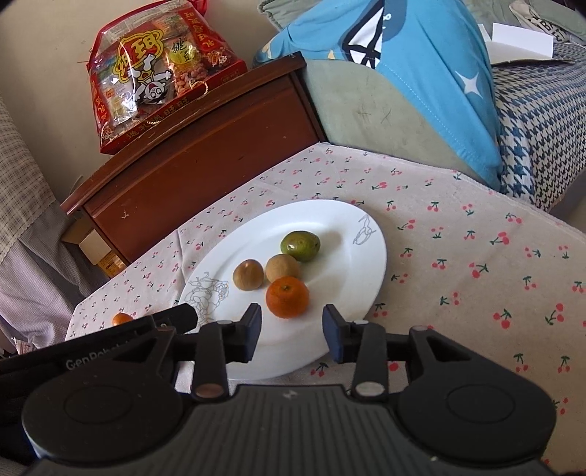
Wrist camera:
Kindly provide the distance between the green fruit seen at (300, 245) and the white plate seen at (344, 227).
It's about 5 centimeters.
Say how much deeper the white plate seen at (344, 227) sits than the orange seen at (286, 296).
Approximately 6 centimeters.
How much distance lies between the orange seen at (286, 296) and the spot at pixel (321, 63), point to point?
Close to 33 centimeters.
What's the camera's distance to the green fruit seen at (300, 245)?
Roughly 23 centimeters.
